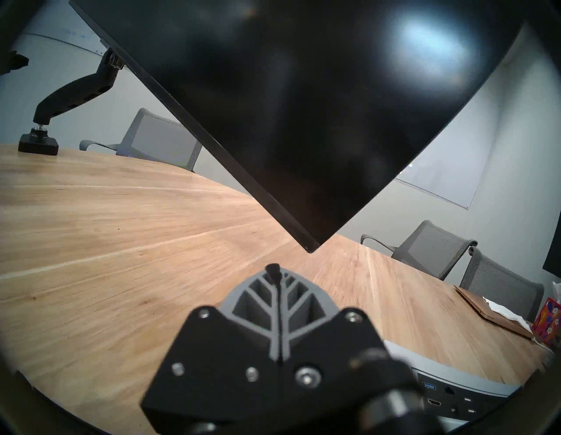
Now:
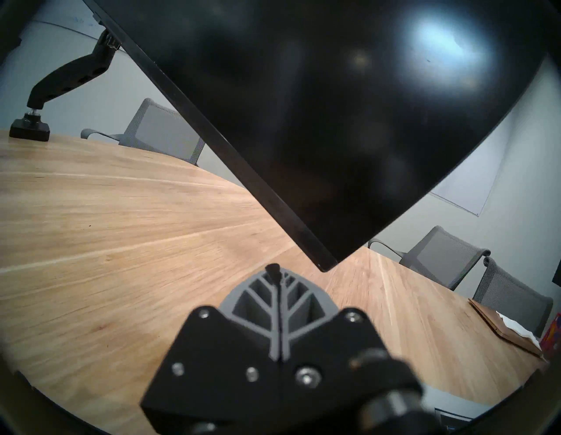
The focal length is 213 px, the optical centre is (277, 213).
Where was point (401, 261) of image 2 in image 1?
[392, 255]
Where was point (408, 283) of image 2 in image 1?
[394, 271]
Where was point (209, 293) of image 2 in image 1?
[223, 276]
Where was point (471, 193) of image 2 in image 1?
[460, 187]
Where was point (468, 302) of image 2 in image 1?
[453, 289]
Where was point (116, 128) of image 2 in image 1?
[112, 138]
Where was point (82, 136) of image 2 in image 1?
[81, 147]
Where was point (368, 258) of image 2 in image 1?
[357, 251]
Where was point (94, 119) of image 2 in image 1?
[91, 130]
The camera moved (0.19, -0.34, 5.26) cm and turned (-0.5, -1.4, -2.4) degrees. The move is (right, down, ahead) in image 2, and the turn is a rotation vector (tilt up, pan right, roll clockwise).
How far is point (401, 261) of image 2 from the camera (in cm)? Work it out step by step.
Match in image 1: (392, 255)
Lens distortion: too large to triangulate
Depth ~ 128.8 cm
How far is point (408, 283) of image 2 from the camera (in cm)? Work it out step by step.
Match in image 1: (394, 271)
Lens distortion: too large to triangulate
Depth ~ 44.3 cm
